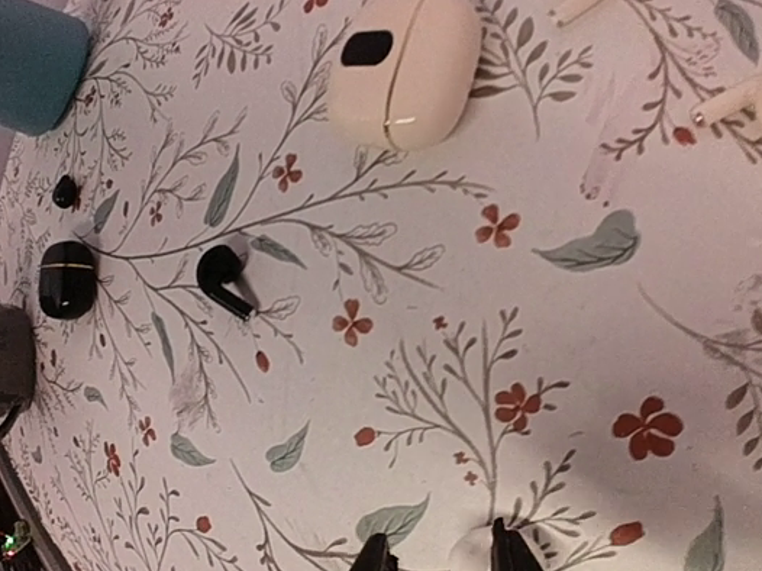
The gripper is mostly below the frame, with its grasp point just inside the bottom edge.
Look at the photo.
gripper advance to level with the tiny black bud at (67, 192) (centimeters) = 19
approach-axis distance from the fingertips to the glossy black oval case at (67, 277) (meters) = 0.14
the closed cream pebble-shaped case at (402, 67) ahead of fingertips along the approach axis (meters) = 0.08
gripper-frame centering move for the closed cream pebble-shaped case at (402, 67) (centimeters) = 1 to the left; 9 up
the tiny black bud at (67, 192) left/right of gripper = left
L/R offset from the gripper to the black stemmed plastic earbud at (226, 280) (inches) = 3 to the left
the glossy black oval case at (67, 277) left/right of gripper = left
